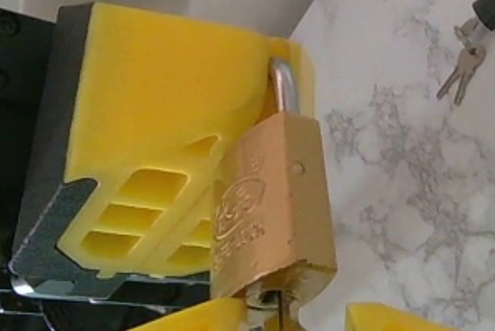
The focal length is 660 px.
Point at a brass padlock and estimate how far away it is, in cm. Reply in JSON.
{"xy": [271, 223], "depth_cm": 8.7}
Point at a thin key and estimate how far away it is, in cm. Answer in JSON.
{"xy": [470, 57], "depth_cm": 39.3}
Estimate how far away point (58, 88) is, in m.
0.129
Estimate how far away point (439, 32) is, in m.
0.439
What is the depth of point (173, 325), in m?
0.081
